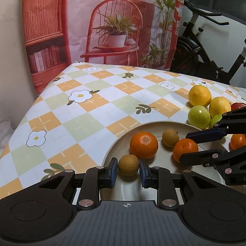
Which one is more in the foreground, the tangerine at (185,149) or the surface at (85,69)? The tangerine at (185,149).
Roughly how much farther back than the small brown round fruit at (128,164) is the cream plate at (149,124) in cm? Approx. 5.7 cm.
Let me know the depth of the exercise bike at (208,68). Give it in cm. Approx. 110.5 cm.
Tell me if the surface at (69,194) is nearer to the camera than 4 cm. Answer yes or no. No.
I want to know how far the surface at (214,182) is from the camera. Give it in cm. Approx. 7.0 cm.
Is the camera more than 47 cm away from the surface at (145,22)? Answer yes or no. Yes.
Seen from the camera, which is farther off, the surface at (203,70) or the surface at (96,74)? The surface at (203,70).
What is the depth value of the surface at (175,48) in cm? Approx. 118.4 cm.
